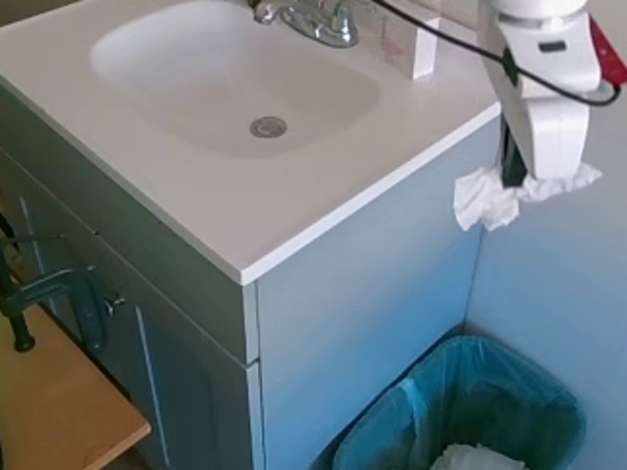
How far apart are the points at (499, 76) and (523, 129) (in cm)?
7.8
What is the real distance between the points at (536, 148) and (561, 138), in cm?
2.1
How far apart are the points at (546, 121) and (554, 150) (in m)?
0.028
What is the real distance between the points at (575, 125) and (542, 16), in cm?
8.9
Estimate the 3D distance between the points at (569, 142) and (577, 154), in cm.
1.5
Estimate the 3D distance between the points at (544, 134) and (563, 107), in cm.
2.6
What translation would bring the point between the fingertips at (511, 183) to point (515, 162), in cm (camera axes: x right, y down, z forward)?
-0.4, -2.3, -3.8
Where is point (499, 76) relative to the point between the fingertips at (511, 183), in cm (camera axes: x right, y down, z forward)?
-2.5, -10.3, -6.4
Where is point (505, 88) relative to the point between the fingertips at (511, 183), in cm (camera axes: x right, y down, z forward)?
-2.3, -9.1, -8.1
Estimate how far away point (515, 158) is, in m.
0.723
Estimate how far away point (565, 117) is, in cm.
59.5
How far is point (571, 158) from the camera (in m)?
0.615
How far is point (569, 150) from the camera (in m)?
0.610
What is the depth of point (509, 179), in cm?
74.8
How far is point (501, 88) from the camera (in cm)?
69.8
